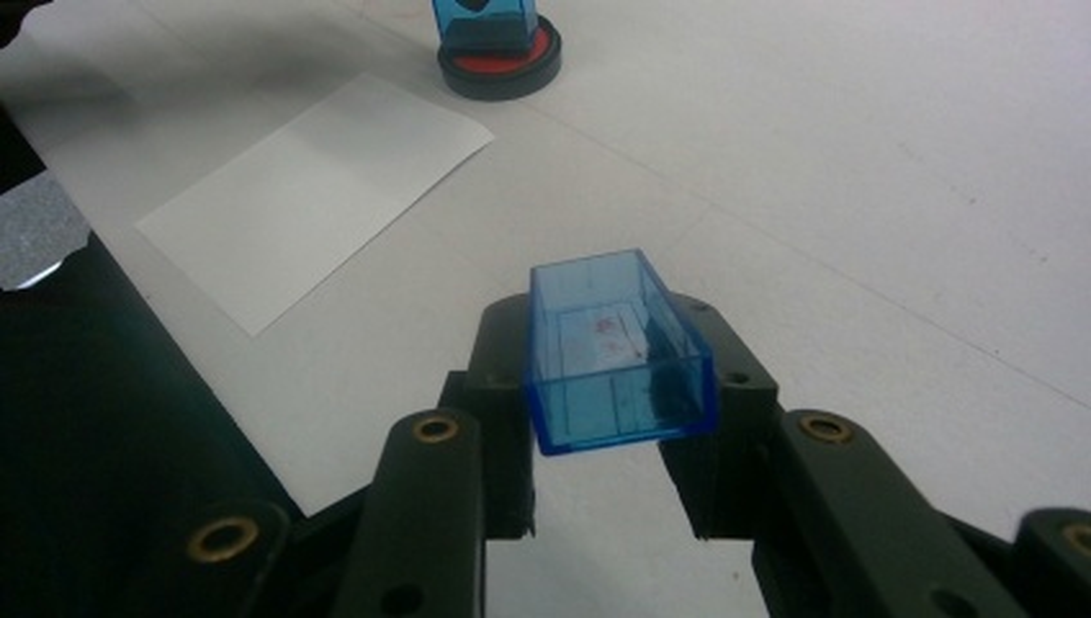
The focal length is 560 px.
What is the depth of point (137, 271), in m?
0.25
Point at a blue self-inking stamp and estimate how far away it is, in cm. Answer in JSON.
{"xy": [497, 39], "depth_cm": 29.0}
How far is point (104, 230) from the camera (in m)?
0.27
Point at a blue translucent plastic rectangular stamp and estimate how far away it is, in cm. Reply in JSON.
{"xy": [618, 382], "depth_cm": 7.5}
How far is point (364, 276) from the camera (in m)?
0.24
